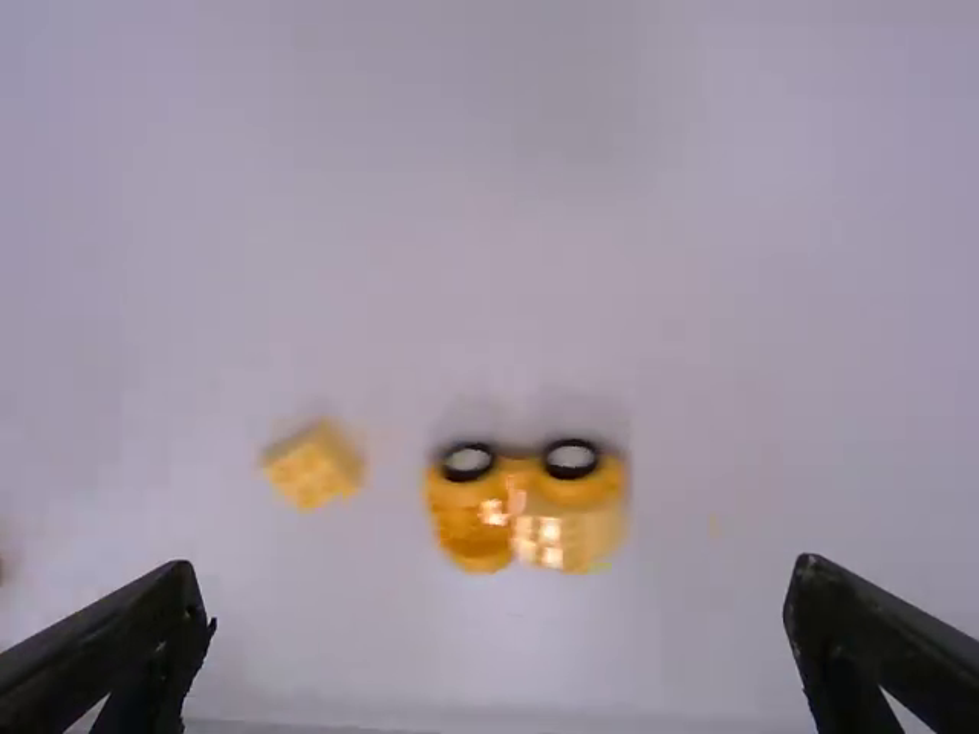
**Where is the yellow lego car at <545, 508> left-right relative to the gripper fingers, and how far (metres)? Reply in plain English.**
The side offset from the fingertips to the yellow lego car at <545, 508> works out to 0.022 m to the right.

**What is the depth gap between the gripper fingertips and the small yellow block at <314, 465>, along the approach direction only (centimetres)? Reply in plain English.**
Depth-wise, along the approach, the small yellow block at <314, 465> lies in front of the fingers by 16.8 cm.

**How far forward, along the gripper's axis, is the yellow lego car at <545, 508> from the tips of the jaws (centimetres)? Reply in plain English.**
Along the tool axis, the yellow lego car at <545, 508> sits beyond the tool tip by 14.1 cm.

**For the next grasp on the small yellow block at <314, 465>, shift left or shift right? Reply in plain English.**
In this image, the small yellow block at <314, 465> sits on the gripper's left.

